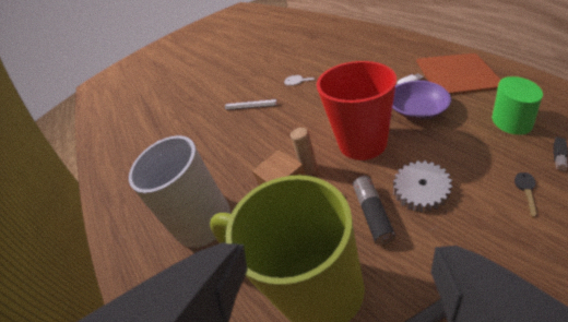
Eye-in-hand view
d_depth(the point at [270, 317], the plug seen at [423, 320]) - 44 mm
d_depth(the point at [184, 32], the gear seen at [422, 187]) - 606 mm
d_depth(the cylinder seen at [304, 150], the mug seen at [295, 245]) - 63 mm
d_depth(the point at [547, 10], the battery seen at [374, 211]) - 150 mm
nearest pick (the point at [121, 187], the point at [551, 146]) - the point at [551, 146]
